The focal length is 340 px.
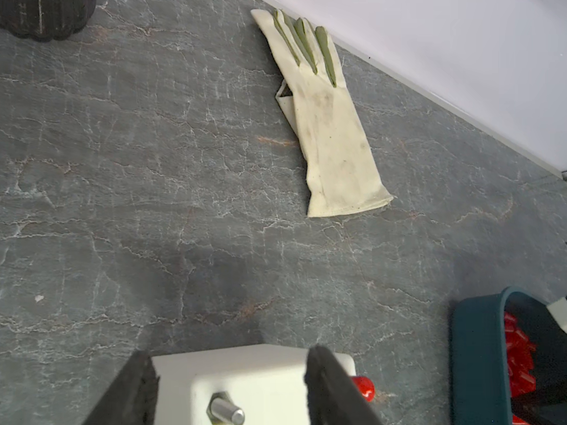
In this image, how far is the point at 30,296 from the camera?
0.741ft

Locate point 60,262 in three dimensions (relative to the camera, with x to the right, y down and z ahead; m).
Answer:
(-0.169, 0.035, 0.241)

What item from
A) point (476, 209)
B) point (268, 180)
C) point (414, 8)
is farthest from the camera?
point (476, 209)

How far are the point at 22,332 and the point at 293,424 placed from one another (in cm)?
18.6

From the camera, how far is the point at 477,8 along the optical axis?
0.49 metres

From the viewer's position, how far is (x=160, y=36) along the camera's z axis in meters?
0.33

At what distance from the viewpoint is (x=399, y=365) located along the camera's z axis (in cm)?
41.2

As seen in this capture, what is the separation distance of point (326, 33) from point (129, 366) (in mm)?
465

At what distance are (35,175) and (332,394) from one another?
0.872 ft

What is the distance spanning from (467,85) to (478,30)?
0.10m

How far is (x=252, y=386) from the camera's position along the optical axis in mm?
194

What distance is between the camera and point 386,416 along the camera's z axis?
0.39 meters

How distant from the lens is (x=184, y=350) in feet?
0.93

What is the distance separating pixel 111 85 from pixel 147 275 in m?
0.17

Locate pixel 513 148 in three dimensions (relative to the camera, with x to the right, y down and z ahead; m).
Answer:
(0.408, -0.115, 0.702)

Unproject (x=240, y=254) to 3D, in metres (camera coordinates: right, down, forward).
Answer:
(-0.043, 0.036, 0.330)

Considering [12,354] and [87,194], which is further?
[87,194]

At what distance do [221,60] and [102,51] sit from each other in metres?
0.13

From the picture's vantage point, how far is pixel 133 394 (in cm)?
7.6

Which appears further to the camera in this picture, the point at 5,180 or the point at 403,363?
the point at 403,363

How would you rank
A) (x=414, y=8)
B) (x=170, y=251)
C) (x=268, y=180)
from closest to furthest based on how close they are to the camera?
(x=170, y=251), (x=268, y=180), (x=414, y=8)

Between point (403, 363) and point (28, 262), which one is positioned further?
point (403, 363)

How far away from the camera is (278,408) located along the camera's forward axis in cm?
20.0
